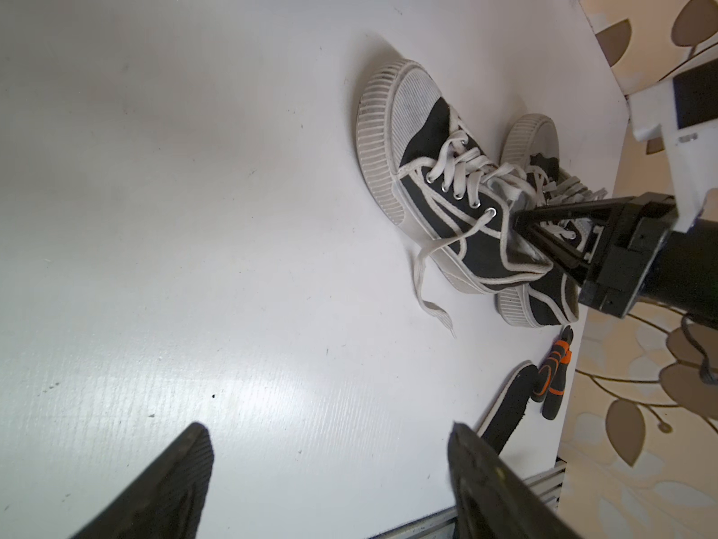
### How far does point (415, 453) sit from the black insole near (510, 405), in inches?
Looks like 7.7 inches.

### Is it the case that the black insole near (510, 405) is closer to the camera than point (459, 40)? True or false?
false

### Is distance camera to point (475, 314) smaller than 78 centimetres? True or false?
true

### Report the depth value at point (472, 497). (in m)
Estimated at 0.084 metres.

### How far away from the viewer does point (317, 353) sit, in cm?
Roughly 25.1 centimetres from the viewpoint.

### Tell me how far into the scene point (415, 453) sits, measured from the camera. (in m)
The depth is 0.352 metres.

